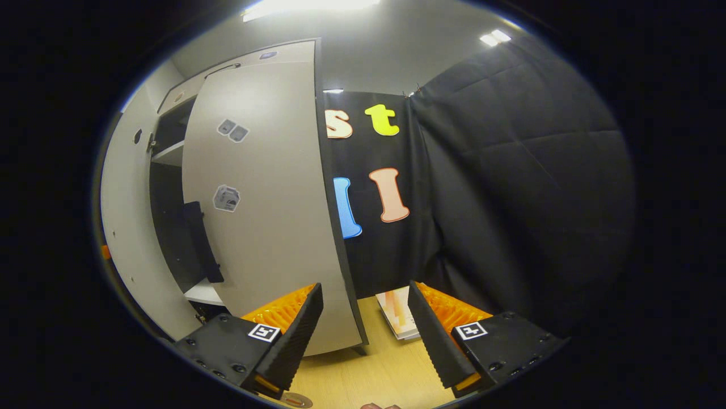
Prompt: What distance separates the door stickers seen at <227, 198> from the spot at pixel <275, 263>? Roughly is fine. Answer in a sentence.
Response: Measured point to point, the door stickers seen at <227, 198> and the spot at pixel <275, 263> are 151 mm apart.

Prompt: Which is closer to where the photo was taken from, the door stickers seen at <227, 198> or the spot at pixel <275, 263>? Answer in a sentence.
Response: Between the door stickers seen at <227, 198> and the spot at pixel <275, 263>, the lens is nearest to the door stickers seen at <227, 198>.

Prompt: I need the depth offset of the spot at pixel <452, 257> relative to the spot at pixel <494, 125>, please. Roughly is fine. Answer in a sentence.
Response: Compared with the spot at pixel <494, 125>, the spot at pixel <452, 257> is farther from the lens by 357 mm.

